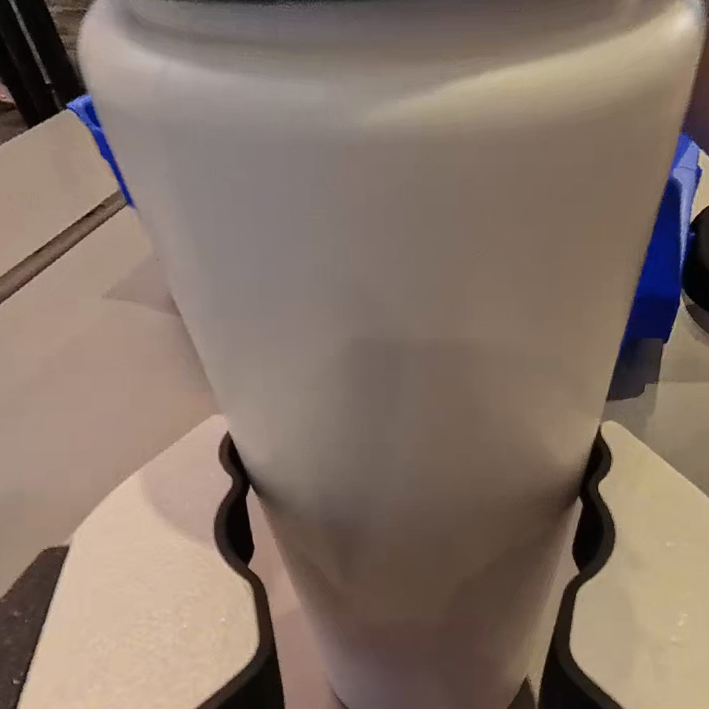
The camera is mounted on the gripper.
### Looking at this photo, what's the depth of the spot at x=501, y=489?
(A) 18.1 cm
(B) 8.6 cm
B

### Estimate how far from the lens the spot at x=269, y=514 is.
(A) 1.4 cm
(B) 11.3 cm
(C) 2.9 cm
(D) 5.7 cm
B

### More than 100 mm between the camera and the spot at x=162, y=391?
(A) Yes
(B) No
A

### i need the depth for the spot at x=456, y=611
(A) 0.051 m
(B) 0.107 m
B

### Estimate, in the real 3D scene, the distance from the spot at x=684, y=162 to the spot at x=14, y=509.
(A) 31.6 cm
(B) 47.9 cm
A

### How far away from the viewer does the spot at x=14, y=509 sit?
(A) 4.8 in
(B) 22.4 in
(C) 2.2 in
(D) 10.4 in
D

